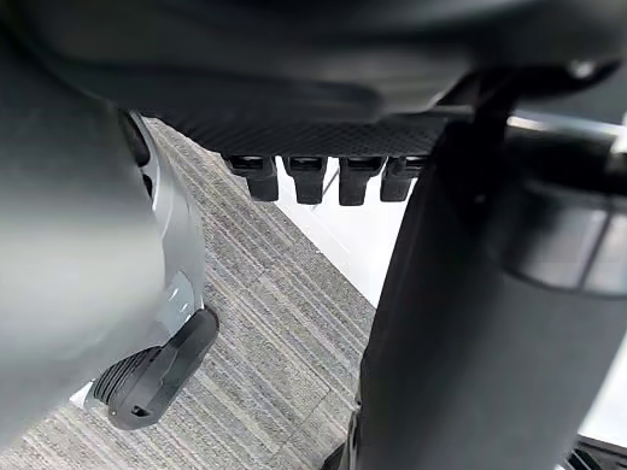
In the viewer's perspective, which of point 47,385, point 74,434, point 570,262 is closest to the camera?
point 570,262

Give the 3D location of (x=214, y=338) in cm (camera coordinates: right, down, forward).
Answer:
(-15.2, 15.8, 54.5)

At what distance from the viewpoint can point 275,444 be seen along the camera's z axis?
535 millimetres

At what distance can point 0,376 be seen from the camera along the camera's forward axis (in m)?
0.05

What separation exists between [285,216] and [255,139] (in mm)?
540

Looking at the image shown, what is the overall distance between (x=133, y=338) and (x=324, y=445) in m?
0.55

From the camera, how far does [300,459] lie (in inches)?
21.05

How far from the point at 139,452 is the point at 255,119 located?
0.61m

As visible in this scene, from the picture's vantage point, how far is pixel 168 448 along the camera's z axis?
0.51 m

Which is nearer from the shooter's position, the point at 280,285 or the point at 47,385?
the point at 47,385

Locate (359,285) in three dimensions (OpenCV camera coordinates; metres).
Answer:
(0.078, 0.082, 0.586)

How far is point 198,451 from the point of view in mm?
519

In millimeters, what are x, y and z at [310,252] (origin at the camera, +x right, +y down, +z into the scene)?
(-4, 29, 610)

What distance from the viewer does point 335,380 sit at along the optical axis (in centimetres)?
56.9

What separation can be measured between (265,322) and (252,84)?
0.55 meters

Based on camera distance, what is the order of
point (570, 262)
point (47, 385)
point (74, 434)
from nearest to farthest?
point (570, 262), point (47, 385), point (74, 434)

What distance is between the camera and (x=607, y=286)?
34 millimetres

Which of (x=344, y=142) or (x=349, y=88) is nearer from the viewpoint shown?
(x=349, y=88)

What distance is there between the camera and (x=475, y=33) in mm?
40

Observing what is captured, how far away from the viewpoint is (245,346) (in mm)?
560

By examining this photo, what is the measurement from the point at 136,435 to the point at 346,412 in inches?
12.39

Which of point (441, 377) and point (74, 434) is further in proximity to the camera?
point (74, 434)

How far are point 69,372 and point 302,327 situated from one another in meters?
0.53
